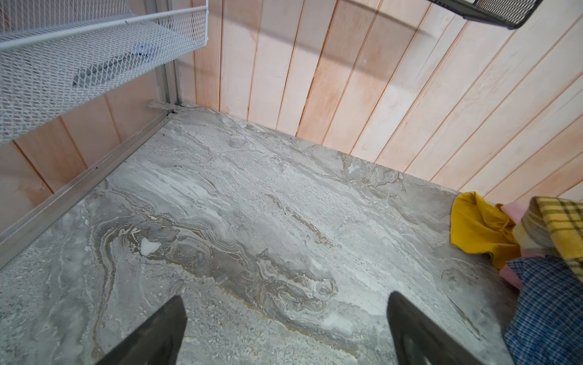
(1) Estimate the real-world distance between the surface at [113, 221] and the surface at [86, 88]. A rough figure will do.
Solution: It comes to 138 millimetres.
(2) For the surface at [120, 287] and the surface at [436, 224], whose distance to the camera is larger?
Solution: The surface at [436, 224], I'd say.
(3) Depth to the surface at [86, 88], please. A rough figure will do.
Solution: That's 172 millimetres.
(4) How far is the surface at [113, 221] from me, looking through this camera? A rough figure will do.
Solution: Depth: 239 millimetres.
(5) What distance is the surface at [308, 329] from the camera at? A rough figure will do.
Solution: 215 millimetres.
(6) Estimate the distance between the camera and the surface at [457, 39]. A rough figure will do.
Solution: Close to 335 millimetres.
